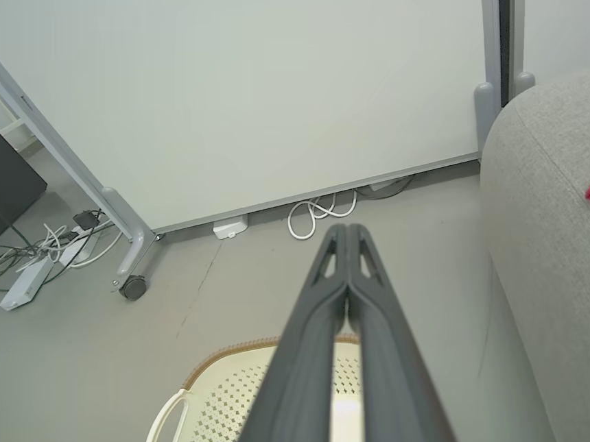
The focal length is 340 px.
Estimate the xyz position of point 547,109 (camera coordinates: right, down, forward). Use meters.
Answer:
(0.271, -0.122, 0.318)

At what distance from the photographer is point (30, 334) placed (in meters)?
1.027

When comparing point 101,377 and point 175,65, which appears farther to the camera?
point 101,377

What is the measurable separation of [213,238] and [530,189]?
0.872 metres

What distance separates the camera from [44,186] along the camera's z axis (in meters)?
2.087

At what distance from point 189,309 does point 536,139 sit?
78.2 centimetres

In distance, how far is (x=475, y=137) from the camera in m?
0.703

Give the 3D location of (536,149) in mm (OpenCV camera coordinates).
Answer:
(240, -72, 299)

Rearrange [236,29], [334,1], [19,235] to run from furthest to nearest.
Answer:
[19,235] → [236,29] → [334,1]

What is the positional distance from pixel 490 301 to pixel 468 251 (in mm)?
124

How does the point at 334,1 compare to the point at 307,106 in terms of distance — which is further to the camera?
the point at 307,106

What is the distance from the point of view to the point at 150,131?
0.817 m

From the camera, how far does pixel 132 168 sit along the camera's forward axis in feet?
2.939

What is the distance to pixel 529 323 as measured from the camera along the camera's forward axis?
31.3 centimetres

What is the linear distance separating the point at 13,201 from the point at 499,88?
2212 millimetres

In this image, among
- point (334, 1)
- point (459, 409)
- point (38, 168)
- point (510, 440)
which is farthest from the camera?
point (38, 168)

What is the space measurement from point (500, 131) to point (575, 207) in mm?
187

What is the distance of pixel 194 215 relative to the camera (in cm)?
97.9

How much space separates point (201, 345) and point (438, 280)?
50.3 cm

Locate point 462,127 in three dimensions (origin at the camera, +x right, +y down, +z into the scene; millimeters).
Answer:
(368, -210, 693)

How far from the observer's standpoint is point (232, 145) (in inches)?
31.94

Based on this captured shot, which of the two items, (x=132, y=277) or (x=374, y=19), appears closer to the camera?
(x=374, y=19)

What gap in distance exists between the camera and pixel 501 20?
55.7 centimetres
